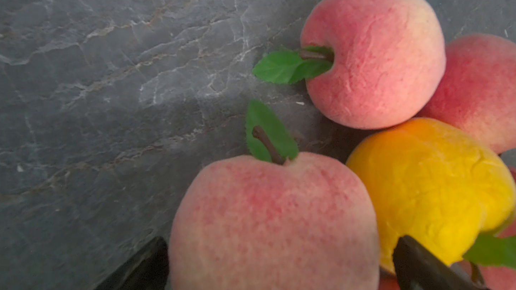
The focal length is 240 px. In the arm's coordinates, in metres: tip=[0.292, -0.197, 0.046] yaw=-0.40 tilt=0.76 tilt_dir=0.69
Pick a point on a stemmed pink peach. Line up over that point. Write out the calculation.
Stemmed pink peach: at (274, 236)
Where the gripper would land: (281, 246)
Offset right in the picture ≈ -0.015 m
Offset up in the picture ≈ 0.012 m
Picture right, in the arm's axes = (cos(yaw), sin(yaw)) = (cos(-0.40), sin(-0.40)) = (0.921, -0.389)
Picture up, in the arm's axes = (-sin(yaw), cos(yaw)) = (0.389, 0.921)
Move = offset right × picture right + offset up × picture up = -0.015 × (0.921, -0.389) + 0.012 × (0.389, 0.921) = (-0.009, 0.017) m
New position = tip + move = (0.292, -0.197) + (-0.009, 0.017) = (0.283, -0.180) m
Length of the move = √((-0.009)² + 0.017²) = 0.019 m
Lined up before the move (within 0.02 m)? 0.019 < 0.02, so yes
